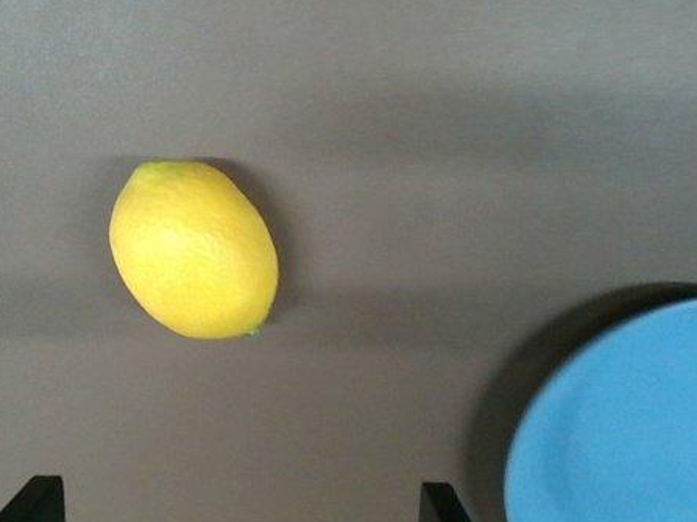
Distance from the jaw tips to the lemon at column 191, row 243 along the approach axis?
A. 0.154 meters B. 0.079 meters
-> B.
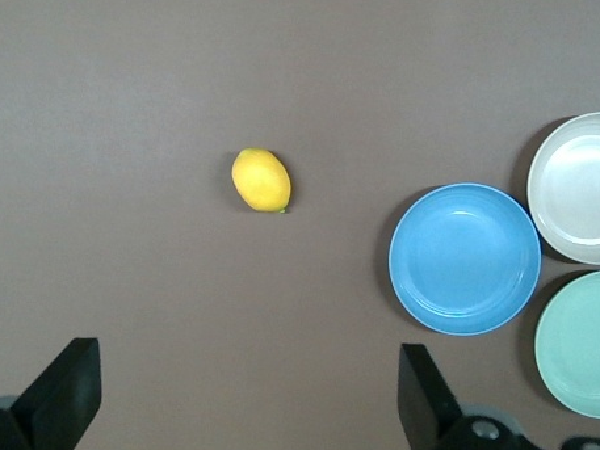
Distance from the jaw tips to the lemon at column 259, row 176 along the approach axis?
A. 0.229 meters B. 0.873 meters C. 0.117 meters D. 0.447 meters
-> D.
